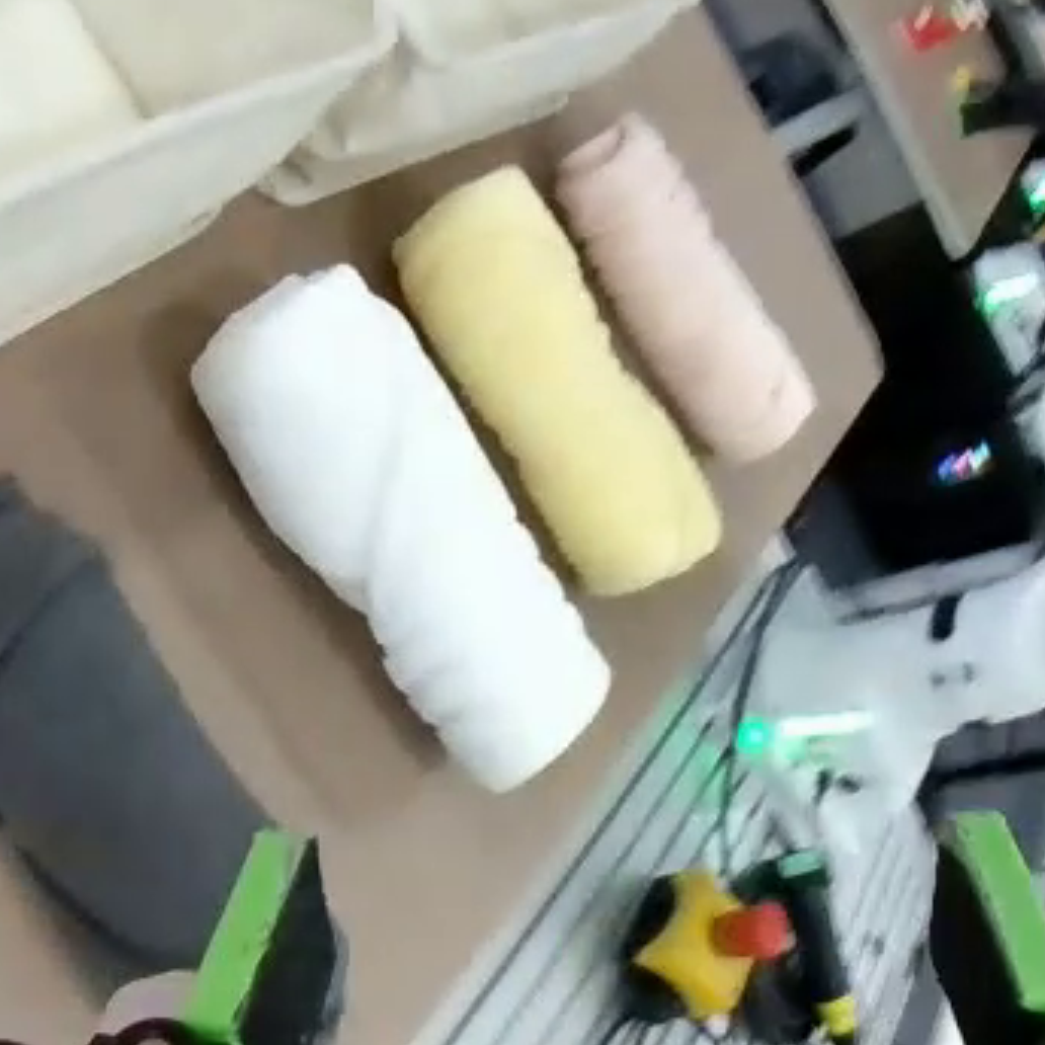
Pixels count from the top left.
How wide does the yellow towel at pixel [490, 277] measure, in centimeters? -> 6.6 centimeters.
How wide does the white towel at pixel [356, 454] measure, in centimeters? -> 7.7 centimeters.
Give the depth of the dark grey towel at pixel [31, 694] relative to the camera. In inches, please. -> 10.7 inches.
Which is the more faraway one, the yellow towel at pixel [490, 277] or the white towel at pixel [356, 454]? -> The yellow towel.
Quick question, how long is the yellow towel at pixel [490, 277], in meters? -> 0.207 meters.
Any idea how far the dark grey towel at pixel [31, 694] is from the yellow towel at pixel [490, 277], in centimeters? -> 28.5 centimeters.
